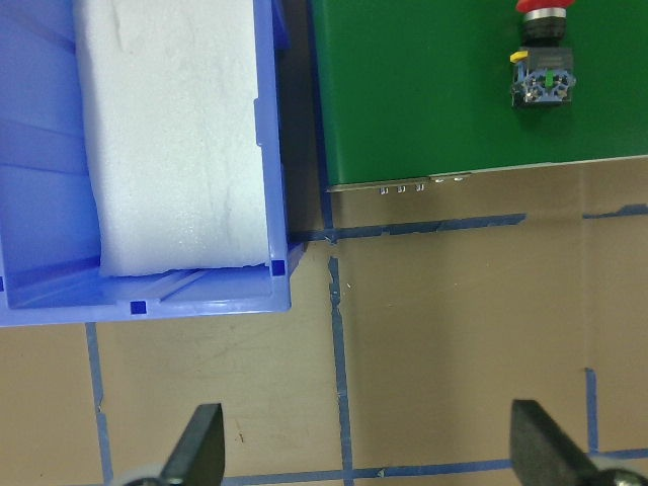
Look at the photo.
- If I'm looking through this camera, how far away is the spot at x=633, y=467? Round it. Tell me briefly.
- About 46 cm.
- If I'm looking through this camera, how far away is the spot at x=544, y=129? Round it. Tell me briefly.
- About 36 cm.
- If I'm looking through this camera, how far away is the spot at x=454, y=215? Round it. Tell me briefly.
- About 44 cm.
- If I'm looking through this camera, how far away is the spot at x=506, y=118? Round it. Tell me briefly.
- About 36 cm.
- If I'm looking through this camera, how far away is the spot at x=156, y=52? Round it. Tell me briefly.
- About 40 cm.
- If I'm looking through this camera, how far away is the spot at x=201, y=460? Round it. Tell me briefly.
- About 12 cm.
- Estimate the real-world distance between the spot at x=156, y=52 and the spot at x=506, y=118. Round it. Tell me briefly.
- Straight line: 29 cm.
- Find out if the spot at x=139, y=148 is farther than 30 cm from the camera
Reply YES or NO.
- YES
